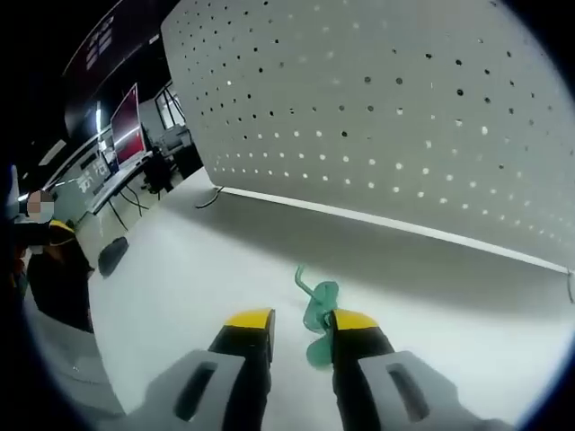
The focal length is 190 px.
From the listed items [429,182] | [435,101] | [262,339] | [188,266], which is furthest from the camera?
[188,266]

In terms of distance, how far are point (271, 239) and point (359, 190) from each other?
113 mm

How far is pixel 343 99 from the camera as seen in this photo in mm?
134

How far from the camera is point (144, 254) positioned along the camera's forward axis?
24.4 cm

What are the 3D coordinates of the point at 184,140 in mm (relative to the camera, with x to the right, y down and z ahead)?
(-1705, -1200, 2292)

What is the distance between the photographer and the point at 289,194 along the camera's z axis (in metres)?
0.250

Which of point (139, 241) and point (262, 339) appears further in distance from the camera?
point (139, 241)

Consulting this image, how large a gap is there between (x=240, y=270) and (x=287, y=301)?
6.5 cm

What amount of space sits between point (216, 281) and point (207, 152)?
21.3 centimetres

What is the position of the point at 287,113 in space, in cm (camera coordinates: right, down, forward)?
(-1.2, -10.8, 16.9)

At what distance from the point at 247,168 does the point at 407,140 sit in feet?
0.678

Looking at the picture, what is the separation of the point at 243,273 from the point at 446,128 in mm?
234

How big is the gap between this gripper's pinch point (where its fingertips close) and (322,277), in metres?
0.044

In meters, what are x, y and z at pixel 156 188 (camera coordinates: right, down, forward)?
(-2.803, -0.644, 2.957)

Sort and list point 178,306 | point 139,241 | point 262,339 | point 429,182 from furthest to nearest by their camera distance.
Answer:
point 139,241
point 178,306
point 429,182
point 262,339

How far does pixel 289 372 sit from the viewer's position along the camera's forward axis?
0.109 meters

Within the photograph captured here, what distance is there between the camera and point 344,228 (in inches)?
8.33

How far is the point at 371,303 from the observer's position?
14.1 cm

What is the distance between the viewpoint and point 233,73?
15.7 cm

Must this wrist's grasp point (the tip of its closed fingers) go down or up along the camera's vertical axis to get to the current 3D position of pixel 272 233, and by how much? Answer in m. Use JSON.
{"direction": "up", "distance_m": 0.040}

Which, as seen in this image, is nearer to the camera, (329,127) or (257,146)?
(329,127)

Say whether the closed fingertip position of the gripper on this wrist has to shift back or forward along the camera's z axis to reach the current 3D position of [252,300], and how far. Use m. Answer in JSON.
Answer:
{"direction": "forward", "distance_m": 0.036}

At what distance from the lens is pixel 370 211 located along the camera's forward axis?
20.1 cm

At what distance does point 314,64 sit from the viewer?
121 mm

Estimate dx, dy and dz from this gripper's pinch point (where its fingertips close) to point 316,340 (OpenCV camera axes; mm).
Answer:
(3, 38, -2)

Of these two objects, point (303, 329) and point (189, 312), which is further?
point (189, 312)

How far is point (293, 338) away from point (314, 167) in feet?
0.554
